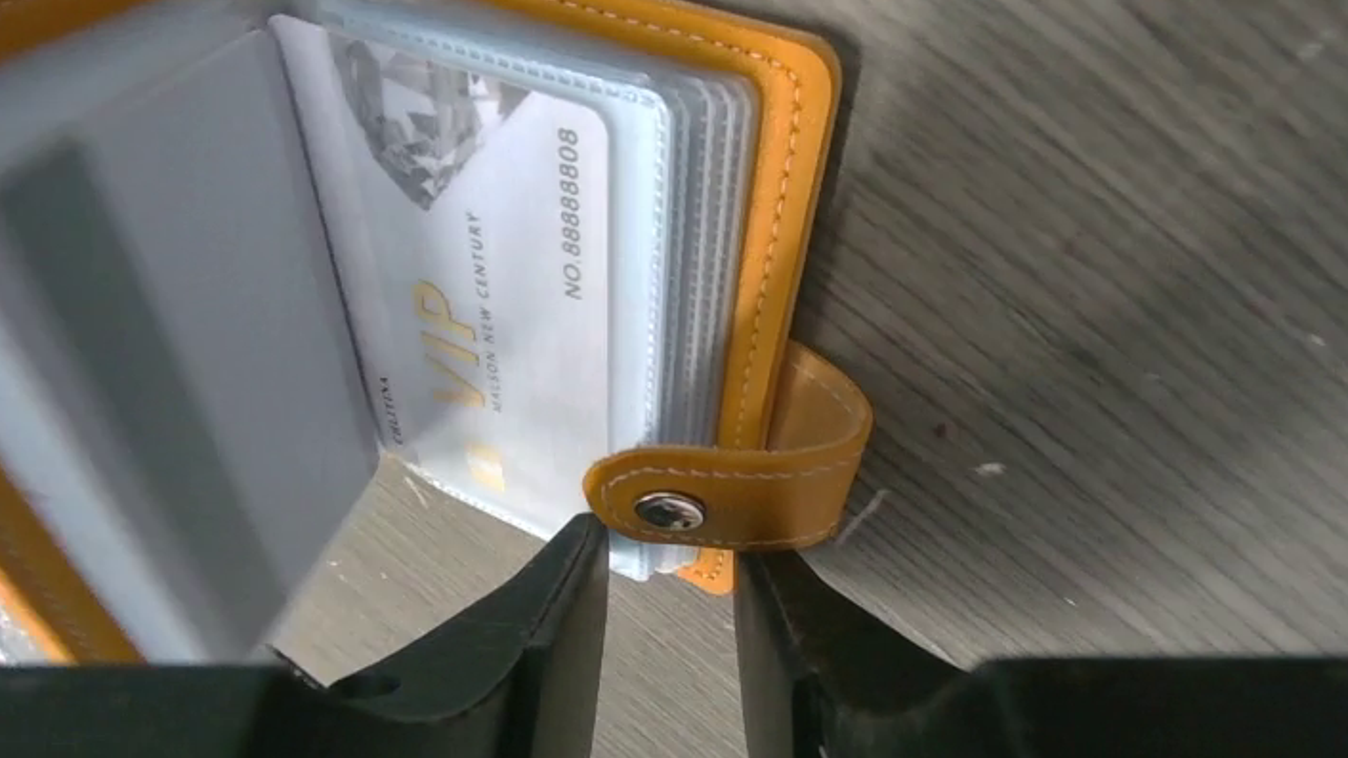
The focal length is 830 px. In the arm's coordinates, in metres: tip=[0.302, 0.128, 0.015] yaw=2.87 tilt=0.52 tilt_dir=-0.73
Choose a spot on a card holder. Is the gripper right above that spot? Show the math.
Card holder: at (745, 493)
Where the gripper would land: (666, 532)
Gap right in the picture ≈ 0.021 m
Gap up in the picture ≈ 0.031 m
Picture right, in the arm's axes = (cos(yaw), sin(yaw)) = (cos(2.87), sin(2.87)) = (-0.963, 0.268)
Picture up, in the arm's axes = (-sin(yaw), cos(yaw)) = (-0.268, -0.963)
Move = gap right × picture right + gap up × picture up = 0.021 × (-0.963, 0.268) + 0.031 × (-0.268, -0.963) = (-0.029, -0.024) m
Target = tip + move = (0.302, 0.128) + (-0.029, -0.024) = (0.273, 0.104) m
Distance to move = √((-0.029)² + (-0.024)²) = 0.038 m
Lined up (within 0.02 m)? 0.038 ≥ 0.02, so no
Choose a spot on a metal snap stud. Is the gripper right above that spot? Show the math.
Metal snap stud: at (667, 508)
Where the gripper would land: (666, 532)
Gap right in the picture ≈ 0.011 m
Gap up in the picture ≈ 0.027 m
Picture right, in the arm's axes = (cos(yaw), sin(yaw)) = (cos(2.87), sin(2.87)) = (-0.963, 0.268)
Picture up, in the arm's axes = (-sin(yaw), cos(yaw)) = (-0.268, -0.963)
Move = gap right × picture right + gap up × picture up = 0.011 × (-0.963, 0.268) + 0.027 × (-0.268, -0.963) = (-0.018, -0.023) m
Target = tip + move = (0.302, 0.128) + (-0.018, -0.023) = (0.284, 0.105) m
Distance to move = √((-0.018)² + (-0.023)²) = 0.029 m
Lined up (within 0.02 m)? 0.029 ≥ 0.02, so no
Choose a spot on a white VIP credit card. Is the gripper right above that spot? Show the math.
White VIP credit card: at (459, 159)
Where the gripper would land: (666, 532)
Gap right in the picture ≈ -0.023 m
Gap up in the picture ≈ 0.067 m
Picture right, in the arm's axes = (cos(yaw), sin(yaw)) = (cos(2.87), sin(2.87)) = (-0.963, 0.268)
Picture up, in the arm's axes = (-sin(yaw), cos(yaw)) = (-0.268, -0.963)
Move = gap right × picture right + gap up × picture up = -0.023 × (-0.963, 0.268) + 0.067 × (-0.268, -0.963) = (0.004, -0.071) m
Target = tip + move = (0.302, 0.128) + (0.004, -0.071) = (0.306, 0.057) m
Distance to move = √(0.004² + (-0.071)²) = 0.071 m
Lined up (within 0.02 m)? 0.071 ≥ 0.02, so no
